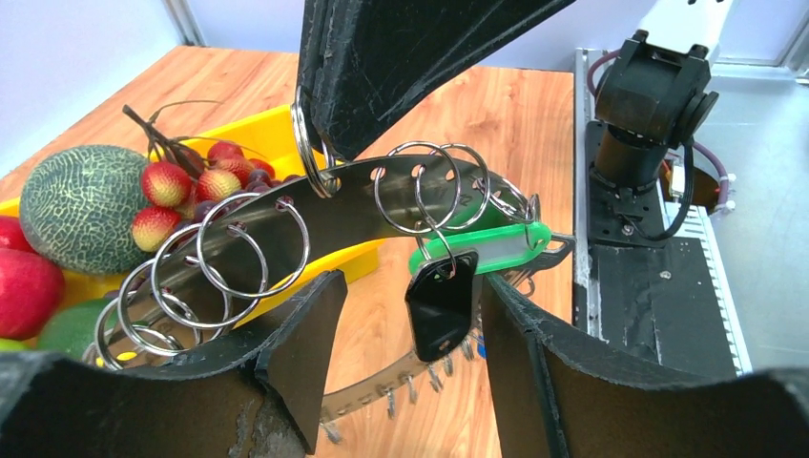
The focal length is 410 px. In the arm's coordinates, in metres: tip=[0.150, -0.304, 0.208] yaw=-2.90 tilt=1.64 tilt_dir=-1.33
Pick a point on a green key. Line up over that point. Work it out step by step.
Green key: pixel (506, 246)
Spot straight below the gripper: (408, 281)
Offset right in the image ~ 0.033 m
Offset up in the image ~ -0.003 m
Image right, in the arm's axes = (cos(yaw), sin(yaw)) = (cos(-2.90), sin(-2.90)) = (-0.971, -0.239)
Image up, in the arm's axes = (-sin(yaw), cos(yaw)) = (0.239, -0.971)
Move = offset right * image right + offset up * image up = 0.033 * (-0.971, -0.239) + (-0.003) * (0.239, -0.971) = (-0.033, -0.005) m
Goal = tip + move = (0.150, -0.304) + (-0.033, -0.005) = (0.117, -0.309) m
Length of the move = sqrt((-0.033)**2 + (-0.005)**2) = 0.033 m
Lined up to begin with (within 0.02 m)? 0.033 >= 0.02, so no
